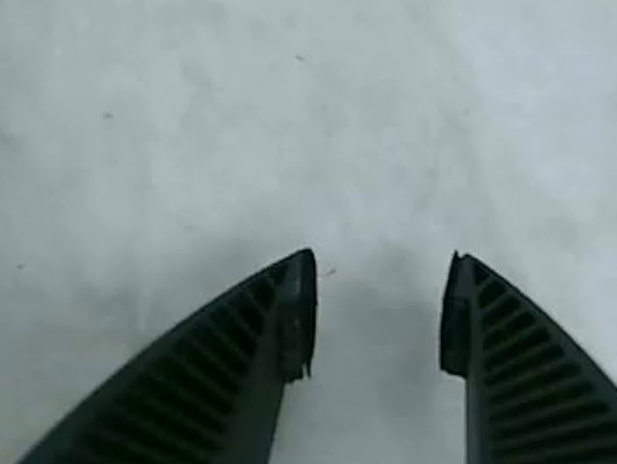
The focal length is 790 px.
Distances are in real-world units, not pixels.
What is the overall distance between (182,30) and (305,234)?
0.04 meters

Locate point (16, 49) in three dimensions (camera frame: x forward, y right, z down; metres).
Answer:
(0.151, -0.055, -0.035)

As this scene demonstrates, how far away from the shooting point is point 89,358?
0.491ft

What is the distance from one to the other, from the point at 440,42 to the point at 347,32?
1.7 cm

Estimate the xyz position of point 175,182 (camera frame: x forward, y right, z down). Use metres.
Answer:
(0.148, -0.025, -0.009)

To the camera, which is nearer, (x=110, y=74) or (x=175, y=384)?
(x=175, y=384)

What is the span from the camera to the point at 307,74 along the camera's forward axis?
146 mm

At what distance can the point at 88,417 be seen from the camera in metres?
0.10

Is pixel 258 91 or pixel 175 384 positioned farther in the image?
pixel 258 91

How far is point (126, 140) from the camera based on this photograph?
0.15m

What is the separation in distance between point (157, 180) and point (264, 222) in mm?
22

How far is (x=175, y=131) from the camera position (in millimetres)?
148

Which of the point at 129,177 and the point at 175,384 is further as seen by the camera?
the point at 129,177

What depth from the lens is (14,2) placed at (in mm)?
152

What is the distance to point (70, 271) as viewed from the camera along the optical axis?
0.493 feet

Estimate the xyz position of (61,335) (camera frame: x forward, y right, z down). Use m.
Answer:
(0.150, -0.045, 0.019)

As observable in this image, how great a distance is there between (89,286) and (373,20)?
72 millimetres

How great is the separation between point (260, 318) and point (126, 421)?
0.03m

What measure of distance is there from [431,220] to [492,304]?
0.03m

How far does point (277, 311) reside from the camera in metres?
0.12

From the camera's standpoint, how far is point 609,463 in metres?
0.09
